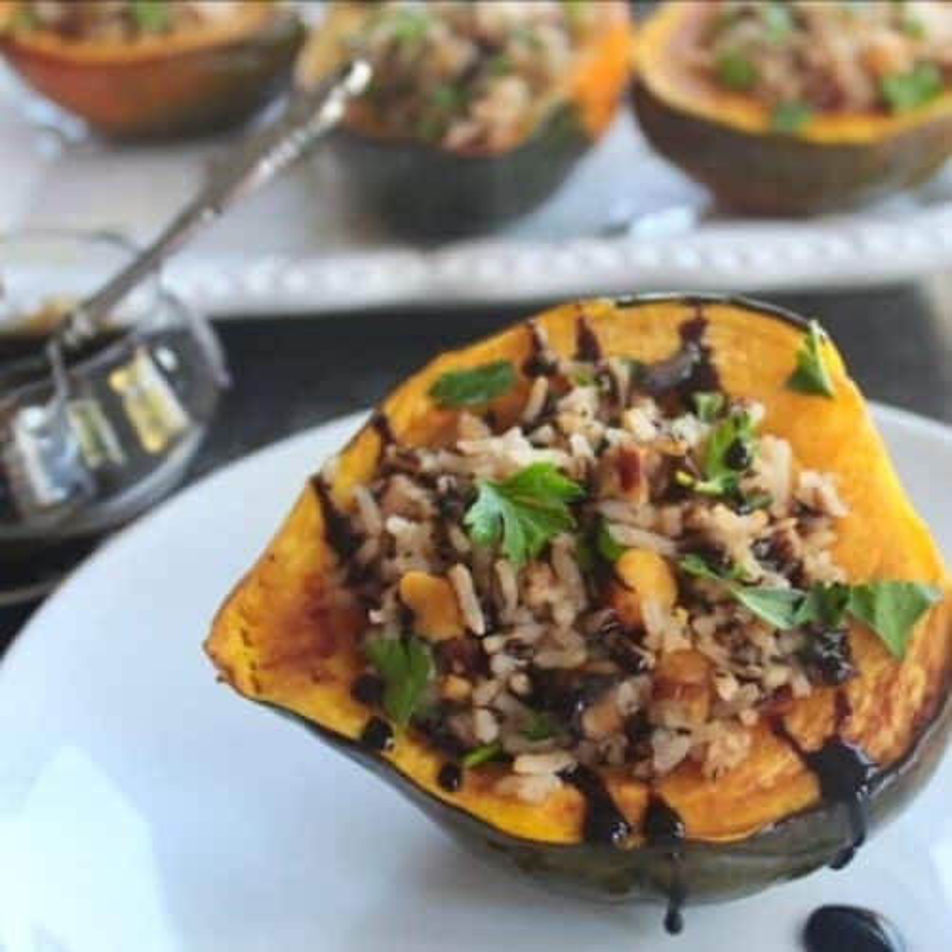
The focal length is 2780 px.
Query: Estimate the distance between the camera and the green herb garnish located at (833,604).
Result: 17.3 in
Query: Sanity check: how long is the spoon handle really?
Result: 3.7 in
Query: Where along the depth axis is the rice stuffing located at (596,577), counting from the camera?
Result: 17.3 in
Query: What's the grasp width for the rice stuffing located at (596,577)?
Result: 3.1 in
